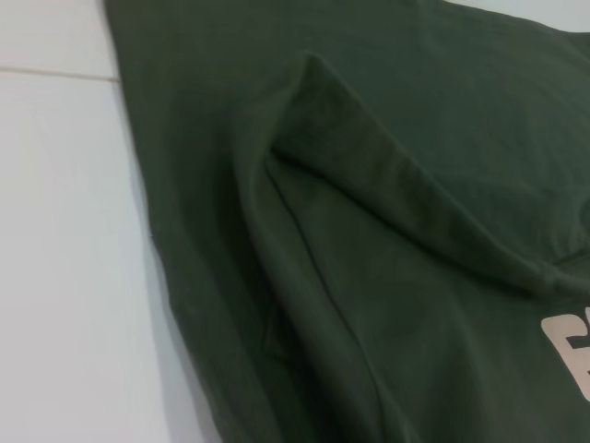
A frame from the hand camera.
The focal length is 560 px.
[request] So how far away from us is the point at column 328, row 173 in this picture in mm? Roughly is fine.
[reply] 276 mm.
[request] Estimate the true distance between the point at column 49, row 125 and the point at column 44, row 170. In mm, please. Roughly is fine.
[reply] 26 mm.
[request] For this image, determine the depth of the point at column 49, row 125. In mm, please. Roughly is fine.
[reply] 245 mm.
